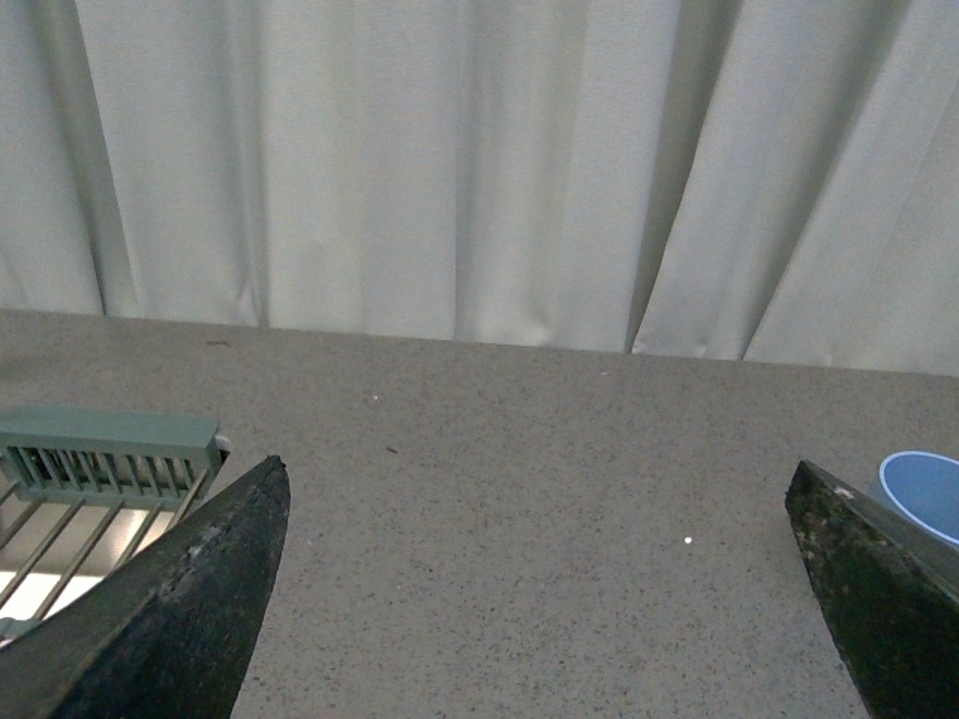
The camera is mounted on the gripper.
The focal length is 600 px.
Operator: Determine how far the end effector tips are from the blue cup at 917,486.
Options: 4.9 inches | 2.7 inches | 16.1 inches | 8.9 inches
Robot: 16.1 inches
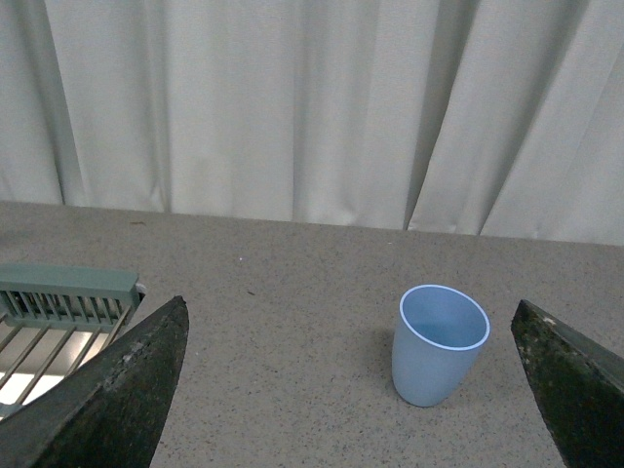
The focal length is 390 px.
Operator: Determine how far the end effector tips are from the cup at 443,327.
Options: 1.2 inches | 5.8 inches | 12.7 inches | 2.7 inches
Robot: 12.7 inches
